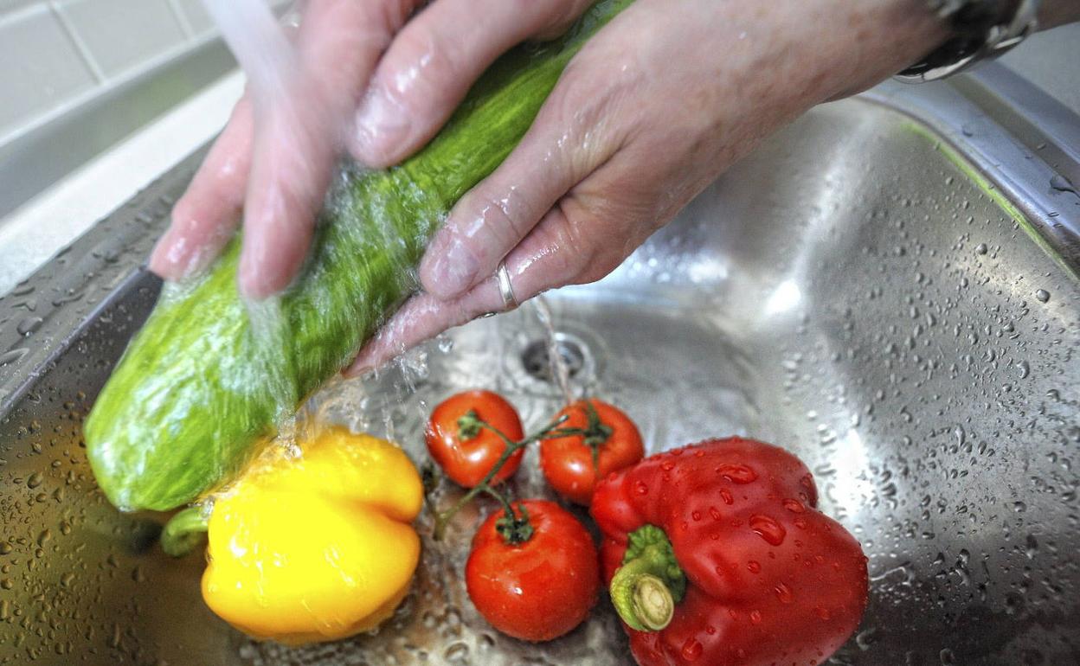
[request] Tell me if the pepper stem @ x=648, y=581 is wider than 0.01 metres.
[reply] yes
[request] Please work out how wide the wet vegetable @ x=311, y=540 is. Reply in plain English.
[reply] Probably around 0.085 metres.
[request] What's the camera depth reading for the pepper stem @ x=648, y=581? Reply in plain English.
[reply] I'd estimate 0.245 metres.
